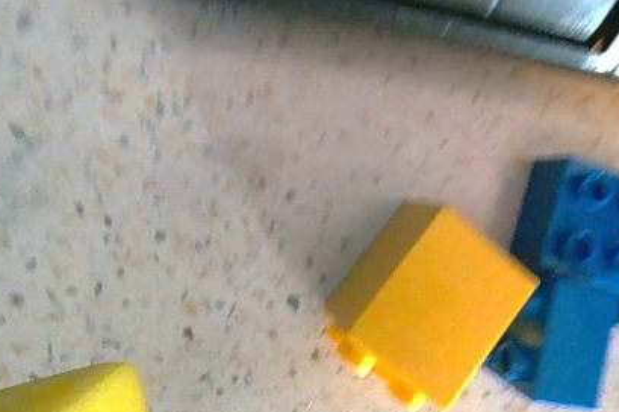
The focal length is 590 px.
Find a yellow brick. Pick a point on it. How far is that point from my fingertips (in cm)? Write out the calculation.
Where the fingertips would meet: pixel (396, 396), depth ≈ 9.3 cm
Yellow brick: pixel (430, 305), depth ≈ 13.6 cm
Forward = object depth - fingertip depth = 13.6 - 9.3 = 4.3 cm
Right of the fingertips ≈ 0.8 cm
Down from the fingertips ≈ -0.5 cm
Distance = √(forward² + right² + down²) = √(4.3² + 0.8² + (-0.5)²) = 4.4 cm
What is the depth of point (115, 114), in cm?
14.8
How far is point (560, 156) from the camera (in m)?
0.180
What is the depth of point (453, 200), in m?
0.171
